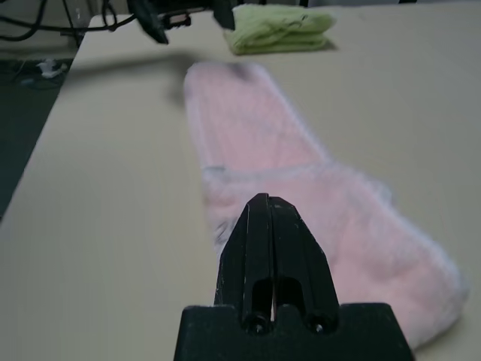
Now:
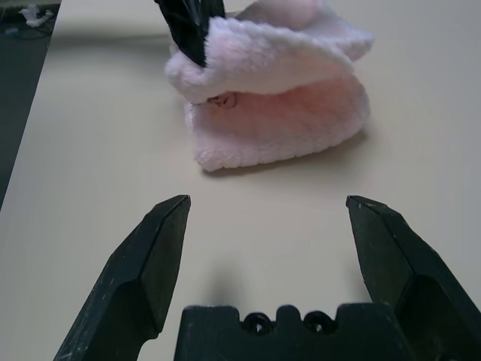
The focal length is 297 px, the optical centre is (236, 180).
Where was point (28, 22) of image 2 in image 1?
[43, 74]
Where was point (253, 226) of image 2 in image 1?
hidden
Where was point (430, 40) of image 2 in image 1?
[411, 114]
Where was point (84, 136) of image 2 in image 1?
[73, 205]
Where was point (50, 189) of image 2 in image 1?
[32, 262]
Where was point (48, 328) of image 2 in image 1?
out of view
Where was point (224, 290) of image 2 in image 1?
out of view
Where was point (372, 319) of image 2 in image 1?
on the gripper
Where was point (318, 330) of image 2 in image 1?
on the gripper
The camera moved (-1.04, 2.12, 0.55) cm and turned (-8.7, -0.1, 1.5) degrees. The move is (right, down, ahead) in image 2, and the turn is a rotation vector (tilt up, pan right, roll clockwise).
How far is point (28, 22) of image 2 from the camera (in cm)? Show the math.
Match in image 1: (43, 74)
Lens distortion: small
With the camera's turn undone = (43, 74) rotated by (8.7, 0.1, -1.5) degrees = (27, 26)
Disparity in y = 26 - 22 = 4 px, too small to triangulate
Estimated depth ≈ 189.4 cm
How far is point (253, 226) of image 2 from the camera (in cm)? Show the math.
Match in image 1: hidden, so can't triangulate
Estimated depth ≈ 17.7 cm
